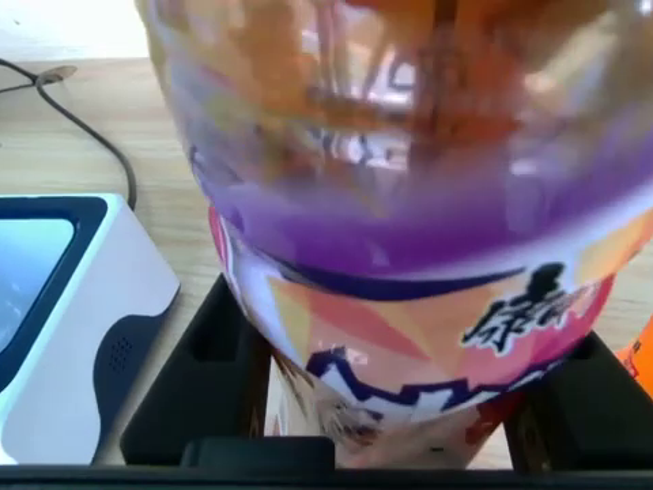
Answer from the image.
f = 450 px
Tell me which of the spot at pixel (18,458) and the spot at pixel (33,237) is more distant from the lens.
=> the spot at pixel (33,237)
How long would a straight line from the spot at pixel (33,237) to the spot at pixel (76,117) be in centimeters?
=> about 24.4 cm
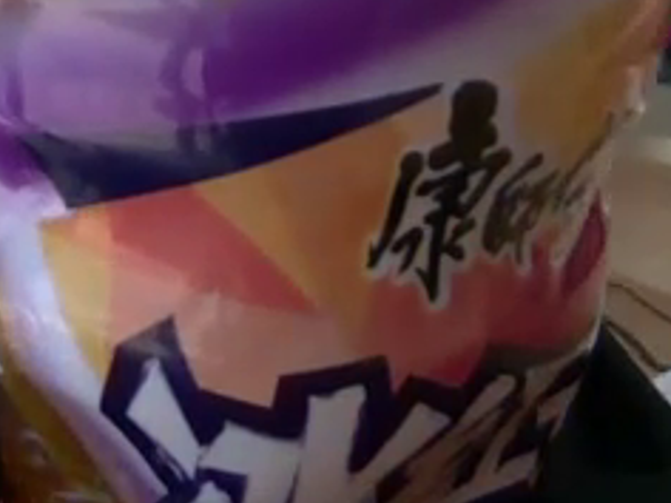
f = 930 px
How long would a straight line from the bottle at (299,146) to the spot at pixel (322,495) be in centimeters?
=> about 2.9 cm
